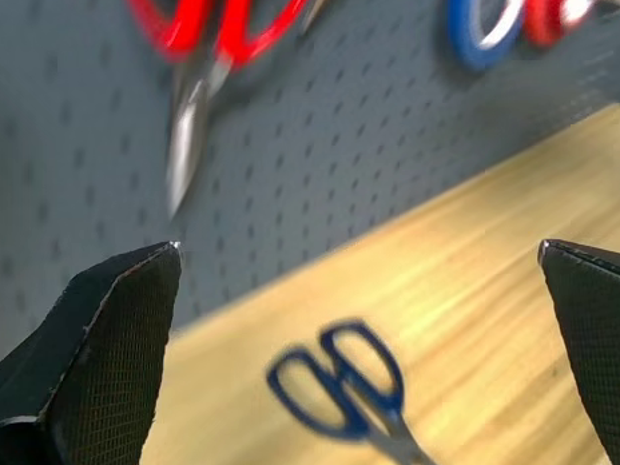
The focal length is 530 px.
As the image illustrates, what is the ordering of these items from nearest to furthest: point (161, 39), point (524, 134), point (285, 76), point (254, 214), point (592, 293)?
1. point (592, 293)
2. point (161, 39)
3. point (285, 76)
4. point (254, 214)
5. point (524, 134)

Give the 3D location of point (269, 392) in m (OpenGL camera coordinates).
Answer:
(-0.026, -0.102, -0.340)

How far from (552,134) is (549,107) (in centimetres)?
5.2

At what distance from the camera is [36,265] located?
0.281 metres

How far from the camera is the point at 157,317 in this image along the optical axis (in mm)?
91

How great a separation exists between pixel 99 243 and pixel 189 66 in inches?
4.50

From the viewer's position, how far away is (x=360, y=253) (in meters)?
0.437

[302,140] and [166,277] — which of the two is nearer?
[166,277]

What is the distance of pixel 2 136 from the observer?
234 mm

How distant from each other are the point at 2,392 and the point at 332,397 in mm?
294

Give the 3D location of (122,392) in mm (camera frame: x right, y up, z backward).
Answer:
(-26, -22, -74)

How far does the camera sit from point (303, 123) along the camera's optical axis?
341 mm

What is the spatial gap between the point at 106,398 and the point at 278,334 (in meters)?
0.308

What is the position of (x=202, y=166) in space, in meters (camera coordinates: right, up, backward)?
(-0.063, 0.039, -0.308)

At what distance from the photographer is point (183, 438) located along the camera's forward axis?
31.4 cm

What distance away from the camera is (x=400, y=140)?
1.357 ft

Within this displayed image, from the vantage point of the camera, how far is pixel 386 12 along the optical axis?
0.327 m

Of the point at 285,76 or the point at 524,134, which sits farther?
the point at 524,134

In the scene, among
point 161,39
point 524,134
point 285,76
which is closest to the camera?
point 161,39

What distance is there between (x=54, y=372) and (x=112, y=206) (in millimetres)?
241

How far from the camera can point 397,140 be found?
0.411m

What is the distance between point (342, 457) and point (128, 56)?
247 millimetres

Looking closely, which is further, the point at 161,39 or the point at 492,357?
the point at 492,357
